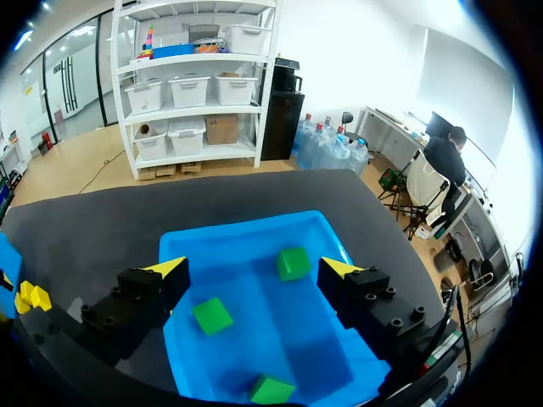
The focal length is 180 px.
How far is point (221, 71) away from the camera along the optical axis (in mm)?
1311

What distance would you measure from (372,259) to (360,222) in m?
0.08

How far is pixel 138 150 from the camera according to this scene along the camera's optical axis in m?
1.26

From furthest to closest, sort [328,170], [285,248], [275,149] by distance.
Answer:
[275,149]
[328,170]
[285,248]

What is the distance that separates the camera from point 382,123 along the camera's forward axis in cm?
189.4

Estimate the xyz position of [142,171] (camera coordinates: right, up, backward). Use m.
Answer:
(-1.036, 0.231, -1.329)

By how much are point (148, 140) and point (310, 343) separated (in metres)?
1.47

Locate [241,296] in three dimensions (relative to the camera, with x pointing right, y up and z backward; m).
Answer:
(-0.021, -0.109, -0.177)

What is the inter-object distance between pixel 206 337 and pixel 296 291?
115mm

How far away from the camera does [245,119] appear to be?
162.5 centimetres

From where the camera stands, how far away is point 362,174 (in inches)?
69.79

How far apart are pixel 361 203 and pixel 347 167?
1.22 m

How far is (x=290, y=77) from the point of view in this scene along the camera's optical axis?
1.31 metres

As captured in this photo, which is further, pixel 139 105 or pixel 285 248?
pixel 139 105

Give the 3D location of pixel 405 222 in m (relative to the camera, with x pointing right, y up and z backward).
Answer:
(1.442, -0.246, -1.335)

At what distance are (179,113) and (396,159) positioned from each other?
8.494ft

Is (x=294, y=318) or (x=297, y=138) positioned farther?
(x=297, y=138)

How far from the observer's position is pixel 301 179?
0.36 metres

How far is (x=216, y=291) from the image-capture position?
17.6 centimetres

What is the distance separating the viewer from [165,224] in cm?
23.8

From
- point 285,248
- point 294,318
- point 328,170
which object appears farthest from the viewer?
point 328,170

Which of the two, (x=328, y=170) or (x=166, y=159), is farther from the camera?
(x=166, y=159)

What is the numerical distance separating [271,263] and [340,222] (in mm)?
149
